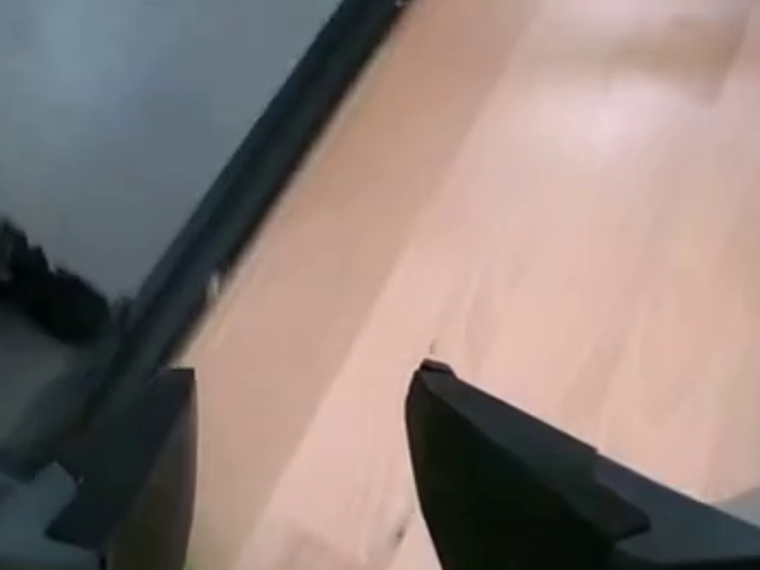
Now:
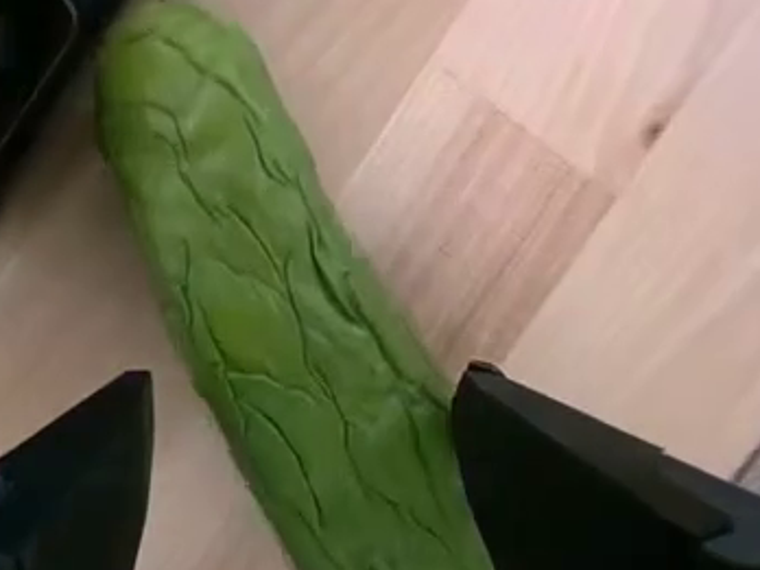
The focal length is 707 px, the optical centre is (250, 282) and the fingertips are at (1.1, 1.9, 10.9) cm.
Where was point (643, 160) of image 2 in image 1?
[395, 553]
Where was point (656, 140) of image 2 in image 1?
[401, 541]
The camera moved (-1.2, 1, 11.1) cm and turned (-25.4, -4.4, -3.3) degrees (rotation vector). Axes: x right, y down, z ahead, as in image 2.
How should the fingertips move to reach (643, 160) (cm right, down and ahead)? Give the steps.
In image 1: (395, 553)
Lens distortion: small
Without the rotation = (395, 553) rotated by (25.4, 4.4, 3.3) degrees = (435, 238)
Shift in x = 435 - 643 = -208 px
Pixels from centre = 435 - 250 = 185 px
Depth = (focal length * move right - pixels from centre * move ahead) / shift = (707 * (-1.2) - 185 * 11.1) / (-208) = (-848.4 - 2053.5) / (-208) = -2901.9 / (-208) = 14.0 cm
Right of the camera = (x - centre x) * depth / focal length = (643 - 250) * 14.0 / 707 = 7.8 cm
Down from the camera = (y - centre y) * depth / focal length = (160 - 282) * 14.0 / 707 = -2.4 cm
From the fingertips = (right, down, depth) - fingertips = (7.8, -2.4, 14.0) - (1.1, 1.9, 10.9) = (6.7, -4.3, 3.1) cm
Would the fingertips close on that exact spot? no
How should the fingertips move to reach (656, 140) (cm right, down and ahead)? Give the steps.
In image 1: (401, 541)
Lens distortion: small
Without the rotation = (401, 541) rotated by (25.4, 4.4, 3.3) degrees = (443, 228)
Shift in x = 443 - 656 = -213 px
Pixels from centre = 443 - 250 = 193 px
Depth = (focal length * move right - pixels from centre * move ahead) / shift = (707 * (-1.2) - 193 * 11.1) / (-213) = (-848.4 - 2142.3) / (-213) = -2990.7 / (-213) = 14.0 cm
Right of the camera = (x - centre x) * depth / focal length = (656 - 250) * 14.0 / 707 = 8.0 cm
Down from the camera = (y - centre y) * depth / focal length = (140 - 282) * 14.0 / 707 = -2.8 cm
From the fingertips = (right, down, depth) - fingertips = (8.0, -2.8, 14.0) - (1.1, 1.9, 10.9) = (6.9, -4.7, 3.1) cm
Would the fingertips close on that exact spot? no
